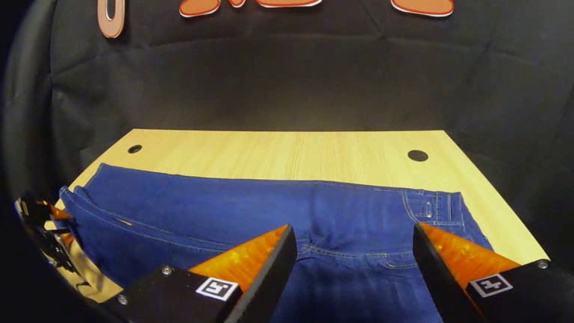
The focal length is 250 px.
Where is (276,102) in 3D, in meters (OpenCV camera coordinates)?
(-0.029, -0.158, 0.560)

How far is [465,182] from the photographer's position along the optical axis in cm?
40.4

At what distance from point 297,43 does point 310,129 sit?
25.0cm

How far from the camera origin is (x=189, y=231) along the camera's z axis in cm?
36.2

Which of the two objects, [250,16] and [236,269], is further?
[250,16]

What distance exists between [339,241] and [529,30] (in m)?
0.74

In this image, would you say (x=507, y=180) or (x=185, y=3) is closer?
(x=185, y=3)

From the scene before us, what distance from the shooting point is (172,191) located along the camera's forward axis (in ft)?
1.50

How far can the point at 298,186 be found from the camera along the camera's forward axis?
44.5 centimetres

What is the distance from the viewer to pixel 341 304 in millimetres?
243

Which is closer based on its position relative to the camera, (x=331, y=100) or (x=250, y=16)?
(x=250, y=16)

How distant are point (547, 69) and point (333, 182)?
69.5 cm

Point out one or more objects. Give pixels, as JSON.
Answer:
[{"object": "blue denim jeans", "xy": [272, 224]}]

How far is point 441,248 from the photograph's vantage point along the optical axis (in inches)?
3.93

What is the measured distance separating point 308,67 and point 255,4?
0.20 metres

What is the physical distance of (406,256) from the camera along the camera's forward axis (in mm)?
285

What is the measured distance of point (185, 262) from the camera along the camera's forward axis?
0.31 meters

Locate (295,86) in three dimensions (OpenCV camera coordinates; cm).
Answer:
(1.6, -19.4, 52.2)
